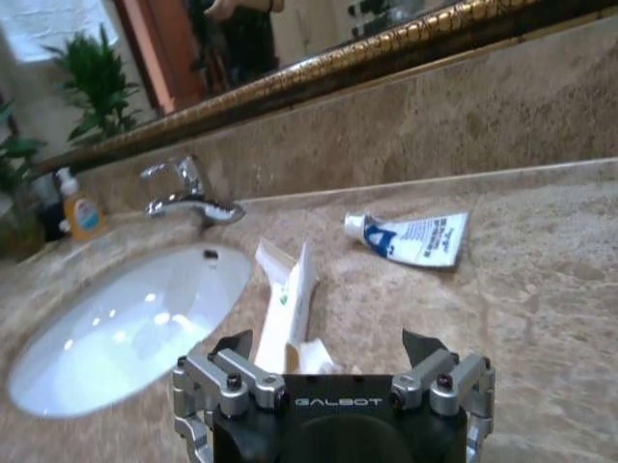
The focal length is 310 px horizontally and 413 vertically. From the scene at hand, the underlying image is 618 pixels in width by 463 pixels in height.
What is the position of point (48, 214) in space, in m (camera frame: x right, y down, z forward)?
(-0.849, -0.055, 1.006)

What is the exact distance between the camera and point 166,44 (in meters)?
2.224

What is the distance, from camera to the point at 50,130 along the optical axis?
1.254 meters

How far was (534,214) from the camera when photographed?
1.149ft

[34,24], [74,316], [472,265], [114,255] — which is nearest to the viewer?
[472,265]

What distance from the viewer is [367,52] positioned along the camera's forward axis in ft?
1.509

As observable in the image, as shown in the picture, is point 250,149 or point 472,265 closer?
point 472,265

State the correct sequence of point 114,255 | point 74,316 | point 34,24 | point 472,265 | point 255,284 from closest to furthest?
point 472,265 → point 255,284 → point 74,316 → point 114,255 → point 34,24

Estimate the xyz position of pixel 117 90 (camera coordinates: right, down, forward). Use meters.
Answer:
(-0.702, -0.399, 1.126)

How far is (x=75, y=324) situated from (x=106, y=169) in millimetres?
505

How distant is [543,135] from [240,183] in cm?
54.3

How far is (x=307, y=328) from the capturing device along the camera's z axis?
0.331 metres

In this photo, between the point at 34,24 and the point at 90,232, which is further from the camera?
the point at 34,24

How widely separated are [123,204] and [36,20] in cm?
78.0

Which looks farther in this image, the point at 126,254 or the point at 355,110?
the point at 126,254

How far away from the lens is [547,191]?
37.5 centimetres

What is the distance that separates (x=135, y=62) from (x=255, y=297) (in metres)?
1.627

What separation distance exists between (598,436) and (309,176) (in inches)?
19.17

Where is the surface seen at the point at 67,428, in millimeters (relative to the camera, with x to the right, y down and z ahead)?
(-252, 148, 321)

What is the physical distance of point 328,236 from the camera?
1.523 feet

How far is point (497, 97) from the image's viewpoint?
41.4 centimetres

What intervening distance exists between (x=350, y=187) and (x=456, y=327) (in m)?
0.330

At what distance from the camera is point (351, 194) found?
1.807 ft
